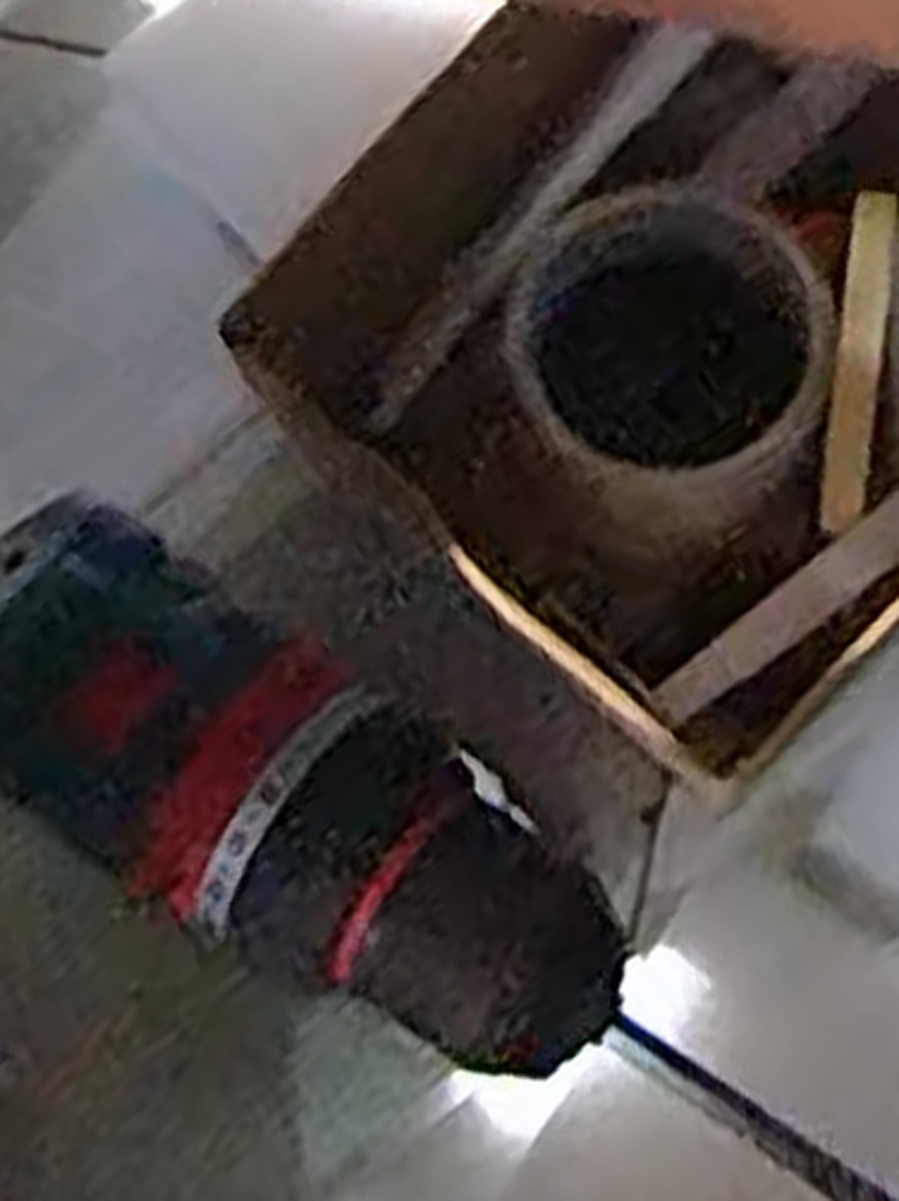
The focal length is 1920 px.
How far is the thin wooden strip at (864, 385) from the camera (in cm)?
52.6
